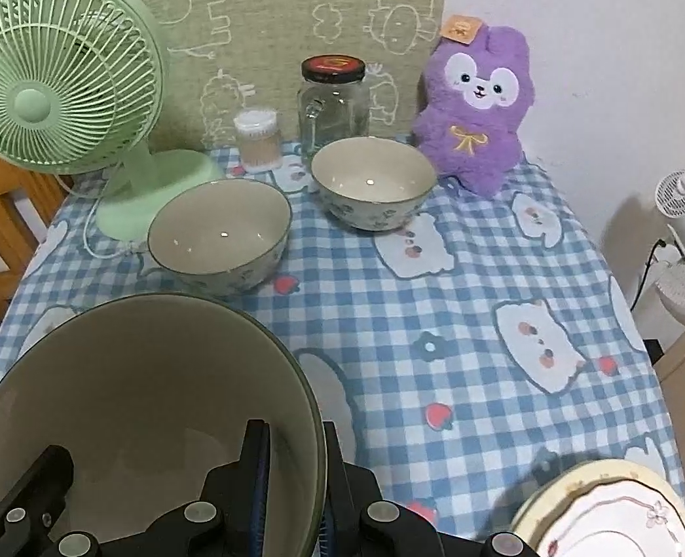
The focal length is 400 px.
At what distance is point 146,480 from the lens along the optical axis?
126 millimetres

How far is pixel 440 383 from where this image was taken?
315 mm

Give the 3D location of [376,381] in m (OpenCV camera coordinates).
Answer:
(0.028, 0.081, 0.314)

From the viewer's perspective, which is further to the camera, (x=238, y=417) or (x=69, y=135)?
(x=69, y=135)

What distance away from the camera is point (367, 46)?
1.505 feet

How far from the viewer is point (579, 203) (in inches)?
26.36

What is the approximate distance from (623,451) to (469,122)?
0.377 metres

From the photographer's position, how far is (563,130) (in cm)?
55.5

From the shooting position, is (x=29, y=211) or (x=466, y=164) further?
(x=29, y=211)

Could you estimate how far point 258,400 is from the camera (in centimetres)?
11.7

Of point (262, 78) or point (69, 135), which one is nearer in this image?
point (69, 135)

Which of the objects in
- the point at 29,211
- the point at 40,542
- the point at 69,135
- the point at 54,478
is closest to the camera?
the point at 40,542

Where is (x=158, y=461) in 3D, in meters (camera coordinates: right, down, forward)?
(-0.069, 0.069, 0.130)

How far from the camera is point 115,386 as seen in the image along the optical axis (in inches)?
5.14

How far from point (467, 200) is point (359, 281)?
19.5cm

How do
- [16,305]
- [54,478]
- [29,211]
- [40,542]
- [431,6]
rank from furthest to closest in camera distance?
[29,211]
[431,6]
[16,305]
[54,478]
[40,542]

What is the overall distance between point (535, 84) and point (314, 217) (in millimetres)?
395

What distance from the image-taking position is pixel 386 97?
1.690ft

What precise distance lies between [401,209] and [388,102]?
238 millimetres

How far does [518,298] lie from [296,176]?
29.7 centimetres

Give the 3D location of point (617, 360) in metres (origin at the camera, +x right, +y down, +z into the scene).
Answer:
(0.280, 0.070, 0.332)

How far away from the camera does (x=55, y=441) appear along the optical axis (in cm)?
11.4

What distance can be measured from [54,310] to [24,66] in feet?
0.849
